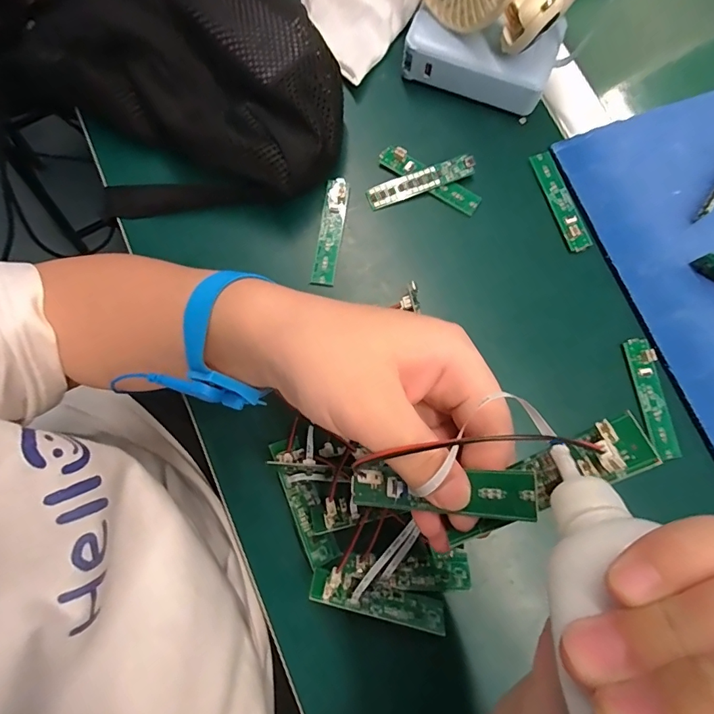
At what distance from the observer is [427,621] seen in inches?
10.31

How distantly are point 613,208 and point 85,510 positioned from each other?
0.393m

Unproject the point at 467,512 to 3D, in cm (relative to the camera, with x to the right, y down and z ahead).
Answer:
(4.3, 6.0, 16.9)

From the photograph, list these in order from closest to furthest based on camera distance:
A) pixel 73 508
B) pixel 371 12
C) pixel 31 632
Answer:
pixel 31 632, pixel 73 508, pixel 371 12

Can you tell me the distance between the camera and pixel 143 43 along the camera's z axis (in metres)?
0.306

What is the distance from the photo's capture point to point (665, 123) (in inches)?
13.64

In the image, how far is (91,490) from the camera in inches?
8.28

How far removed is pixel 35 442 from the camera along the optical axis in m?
0.193

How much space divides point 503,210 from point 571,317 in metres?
0.097

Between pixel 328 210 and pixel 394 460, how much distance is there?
0.767ft

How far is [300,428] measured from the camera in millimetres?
299

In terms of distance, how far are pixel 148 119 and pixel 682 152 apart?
0.414 metres

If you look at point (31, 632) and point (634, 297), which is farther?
point (634, 297)

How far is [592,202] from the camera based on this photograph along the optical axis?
0.334m

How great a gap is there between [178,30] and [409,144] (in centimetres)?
18.3

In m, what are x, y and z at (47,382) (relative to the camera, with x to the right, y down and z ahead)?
(-0.188, 0.016, 0.265)

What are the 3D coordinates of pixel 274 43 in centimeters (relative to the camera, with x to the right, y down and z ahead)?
(-5.7, -21.7, 30.1)

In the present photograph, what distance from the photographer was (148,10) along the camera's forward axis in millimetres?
300

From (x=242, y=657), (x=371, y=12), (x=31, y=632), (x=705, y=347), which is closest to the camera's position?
(x=31, y=632)

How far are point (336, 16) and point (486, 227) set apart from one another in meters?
0.208

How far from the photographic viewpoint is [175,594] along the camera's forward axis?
235 millimetres

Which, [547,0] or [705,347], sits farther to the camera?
[705,347]
